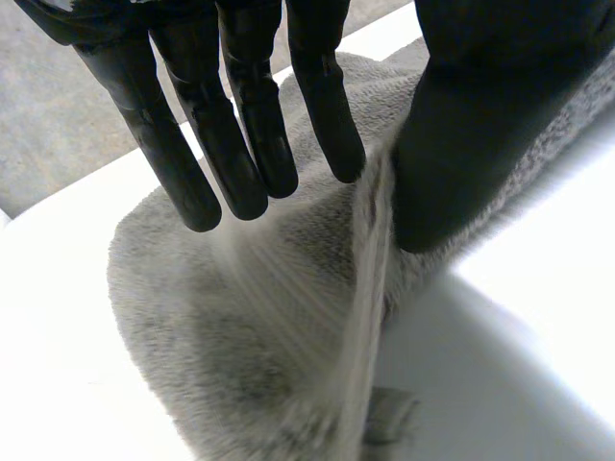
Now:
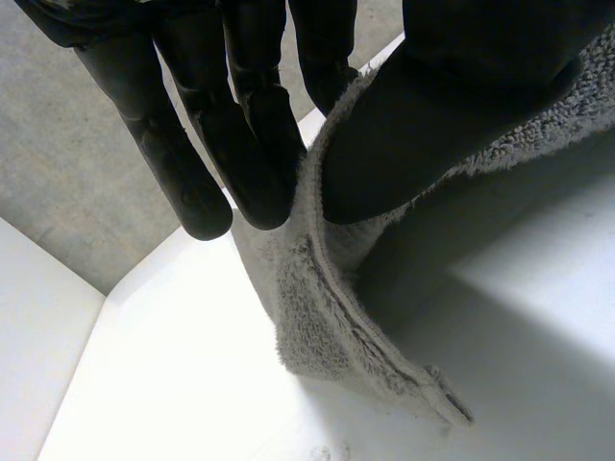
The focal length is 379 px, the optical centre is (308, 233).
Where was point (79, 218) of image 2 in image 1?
out of view
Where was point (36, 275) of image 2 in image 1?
out of view
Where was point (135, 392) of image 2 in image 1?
out of view
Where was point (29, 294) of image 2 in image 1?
out of view
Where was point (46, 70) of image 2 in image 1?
out of view
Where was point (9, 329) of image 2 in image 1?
out of view
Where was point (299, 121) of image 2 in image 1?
hidden
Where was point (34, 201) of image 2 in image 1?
out of view
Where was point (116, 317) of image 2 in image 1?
out of view
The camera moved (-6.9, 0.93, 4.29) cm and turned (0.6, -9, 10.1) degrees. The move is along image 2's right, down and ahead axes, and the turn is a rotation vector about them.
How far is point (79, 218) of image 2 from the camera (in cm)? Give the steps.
Match in image 1: out of view, so can't triangulate
Depth by eye ≈ 61.7 cm
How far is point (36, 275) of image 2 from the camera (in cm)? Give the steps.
Match in image 1: out of view, so can't triangulate
Depth by eye ≈ 54.2 cm
